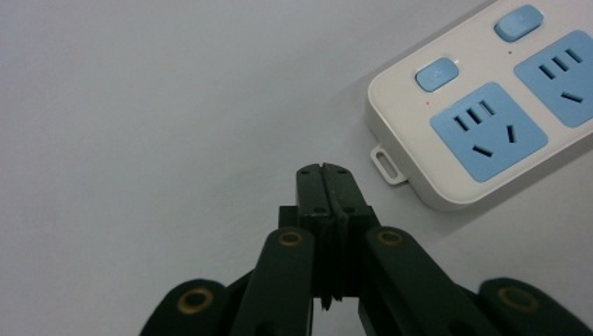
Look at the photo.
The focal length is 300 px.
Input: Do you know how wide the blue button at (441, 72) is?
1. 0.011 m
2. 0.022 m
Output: 1. 0.011 m
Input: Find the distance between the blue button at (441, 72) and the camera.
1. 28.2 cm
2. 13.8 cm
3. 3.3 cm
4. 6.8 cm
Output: 2. 13.8 cm
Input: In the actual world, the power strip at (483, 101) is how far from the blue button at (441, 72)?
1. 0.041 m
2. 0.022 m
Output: 2. 0.022 m
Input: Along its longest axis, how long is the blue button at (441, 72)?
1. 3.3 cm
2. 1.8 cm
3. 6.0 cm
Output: 2. 1.8 cm
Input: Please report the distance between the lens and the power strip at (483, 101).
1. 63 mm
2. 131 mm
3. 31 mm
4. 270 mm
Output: 2. 131 mm
